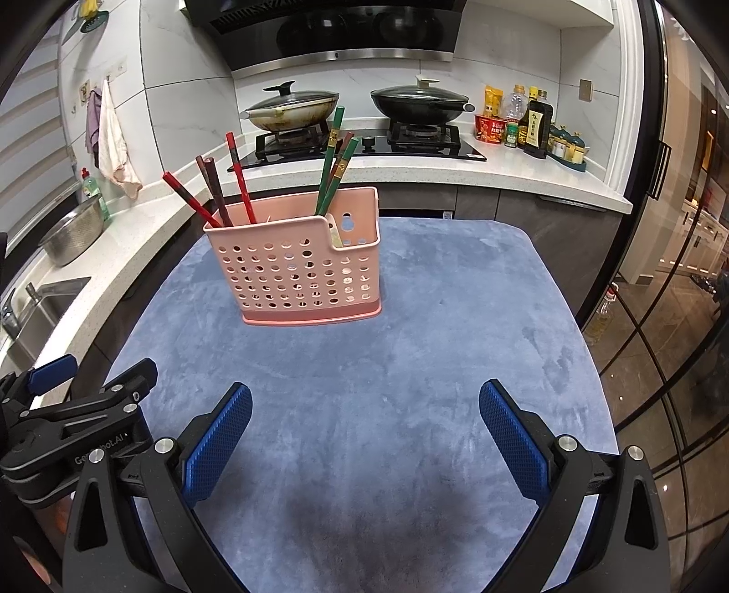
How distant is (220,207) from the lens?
281 mm

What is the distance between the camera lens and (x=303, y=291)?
0.312 m

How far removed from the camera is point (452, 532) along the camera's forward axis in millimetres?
175

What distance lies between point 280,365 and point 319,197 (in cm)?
18.7

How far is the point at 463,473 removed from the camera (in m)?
0.214

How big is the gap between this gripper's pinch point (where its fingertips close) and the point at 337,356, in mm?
188

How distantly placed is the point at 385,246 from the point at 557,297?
0.955 feet

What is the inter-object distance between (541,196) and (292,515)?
0.844m

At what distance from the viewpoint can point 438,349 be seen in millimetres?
313

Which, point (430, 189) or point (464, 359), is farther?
point (430, 189)

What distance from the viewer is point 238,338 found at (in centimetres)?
33.7

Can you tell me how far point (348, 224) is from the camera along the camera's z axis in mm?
318

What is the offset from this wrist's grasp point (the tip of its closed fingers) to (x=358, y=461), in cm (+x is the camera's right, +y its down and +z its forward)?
(-0.8, 10.5, 10.2)

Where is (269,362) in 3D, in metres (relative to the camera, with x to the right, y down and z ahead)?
(-0.112, 0.065, 0.311)

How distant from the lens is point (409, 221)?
51.3 cm

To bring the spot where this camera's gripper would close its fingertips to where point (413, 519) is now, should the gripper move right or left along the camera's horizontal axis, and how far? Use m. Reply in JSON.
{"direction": "right", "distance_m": 0.040}

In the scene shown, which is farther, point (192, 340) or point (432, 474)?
point (192, 340)

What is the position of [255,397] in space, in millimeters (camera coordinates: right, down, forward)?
(-120, 99, 278)

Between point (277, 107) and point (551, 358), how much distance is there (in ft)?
2.910

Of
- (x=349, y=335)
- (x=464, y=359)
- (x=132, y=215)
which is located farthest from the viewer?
(x=132, y=215)

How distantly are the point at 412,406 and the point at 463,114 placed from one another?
3.890 ft

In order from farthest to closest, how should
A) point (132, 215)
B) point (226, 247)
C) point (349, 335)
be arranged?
point (132, 215) > point (349, 335) > point (226, 247)

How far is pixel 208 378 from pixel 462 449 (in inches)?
11.48

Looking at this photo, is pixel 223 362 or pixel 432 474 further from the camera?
pixel 223 362

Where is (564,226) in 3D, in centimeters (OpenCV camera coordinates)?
(60.2, -24.5, 67.8)

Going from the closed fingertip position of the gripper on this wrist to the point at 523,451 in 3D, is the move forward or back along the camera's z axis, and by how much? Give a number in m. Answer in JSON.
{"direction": "back", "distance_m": 0.064}

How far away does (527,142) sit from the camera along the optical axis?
777mm
